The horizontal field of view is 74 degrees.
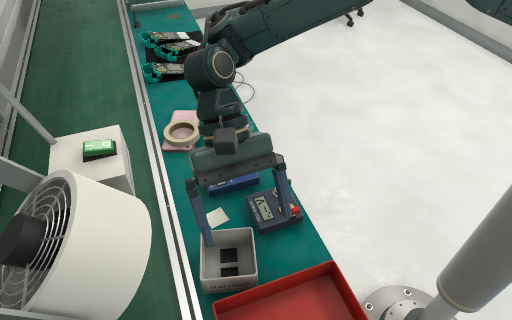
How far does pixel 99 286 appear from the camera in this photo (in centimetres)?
25.8

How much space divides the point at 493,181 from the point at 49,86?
196.9 cm

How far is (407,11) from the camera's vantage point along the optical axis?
10.601 ft

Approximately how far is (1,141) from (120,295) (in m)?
0.76

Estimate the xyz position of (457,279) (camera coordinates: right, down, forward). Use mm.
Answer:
(476, 283, 806)

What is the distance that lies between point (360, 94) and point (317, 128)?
0.48 m

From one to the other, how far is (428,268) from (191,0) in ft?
9.09

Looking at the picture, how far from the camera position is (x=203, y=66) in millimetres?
415

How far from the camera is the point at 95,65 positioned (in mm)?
1085

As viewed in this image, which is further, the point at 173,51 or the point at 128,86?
the point at 173,51

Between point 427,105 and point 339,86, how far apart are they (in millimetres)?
568

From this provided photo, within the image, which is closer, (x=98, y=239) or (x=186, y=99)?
(x=98, y=239)

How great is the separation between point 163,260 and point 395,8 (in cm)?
348.2

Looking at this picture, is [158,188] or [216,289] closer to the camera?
[216,289]

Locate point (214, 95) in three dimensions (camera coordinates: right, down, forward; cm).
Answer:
(-5.3, -8.2, 43.2)

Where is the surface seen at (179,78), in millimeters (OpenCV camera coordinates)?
(-228, -243, 1017)

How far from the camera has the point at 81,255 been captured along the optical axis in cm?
24.6

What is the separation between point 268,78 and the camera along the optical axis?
7.906 feet

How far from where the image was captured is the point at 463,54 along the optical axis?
8.665 ft

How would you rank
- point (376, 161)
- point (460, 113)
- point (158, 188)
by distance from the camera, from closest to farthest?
point (158, 188)
point (376, 161)
point (460, 113)

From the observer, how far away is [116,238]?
27.0 centimetres

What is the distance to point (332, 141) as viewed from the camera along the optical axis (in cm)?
193.8

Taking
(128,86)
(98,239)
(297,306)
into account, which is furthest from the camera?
(128,86)
